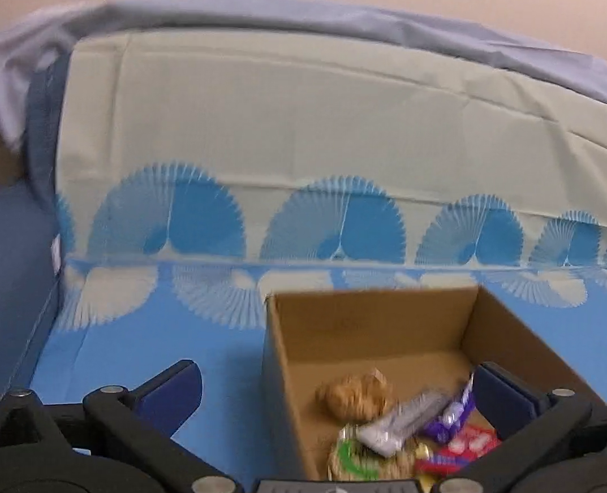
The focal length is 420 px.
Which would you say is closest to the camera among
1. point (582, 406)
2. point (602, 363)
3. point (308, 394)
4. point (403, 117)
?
point (582, 406)

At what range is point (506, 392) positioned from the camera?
0.10 meters

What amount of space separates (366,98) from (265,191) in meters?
0.24

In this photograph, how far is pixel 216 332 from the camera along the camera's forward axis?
0.58 m

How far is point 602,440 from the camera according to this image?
69 millimetres

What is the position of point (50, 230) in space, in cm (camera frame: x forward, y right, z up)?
(57.2, -39.8, 2.9)

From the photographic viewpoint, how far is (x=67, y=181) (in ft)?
1.99

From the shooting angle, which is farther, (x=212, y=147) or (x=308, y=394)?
(x=212, y=147)

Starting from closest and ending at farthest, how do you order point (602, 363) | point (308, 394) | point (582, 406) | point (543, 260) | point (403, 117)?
point (582, 406) < point (308, 394) < point (602, 363) < point (403, 117) < point (543, 260)

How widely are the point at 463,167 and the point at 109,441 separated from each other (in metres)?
0.80

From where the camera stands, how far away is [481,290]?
1.640 ft

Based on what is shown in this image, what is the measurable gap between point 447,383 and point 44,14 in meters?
0.92

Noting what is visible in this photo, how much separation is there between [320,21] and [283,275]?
0.45m

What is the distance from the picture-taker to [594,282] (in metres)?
0.82

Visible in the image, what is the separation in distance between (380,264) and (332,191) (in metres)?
0.17

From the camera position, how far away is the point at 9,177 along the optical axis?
72.8cm

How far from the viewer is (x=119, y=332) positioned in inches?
21.78

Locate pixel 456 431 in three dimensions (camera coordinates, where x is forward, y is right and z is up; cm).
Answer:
(37.9, 15.4, -18.9)

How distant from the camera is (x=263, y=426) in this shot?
0.44 m

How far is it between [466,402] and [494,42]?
77.4 cm

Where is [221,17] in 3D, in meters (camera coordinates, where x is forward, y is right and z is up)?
(0.633, -0.147, 0.391)

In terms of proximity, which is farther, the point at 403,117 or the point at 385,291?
the point at 403,117

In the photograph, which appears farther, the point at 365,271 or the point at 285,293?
the point at 365,271
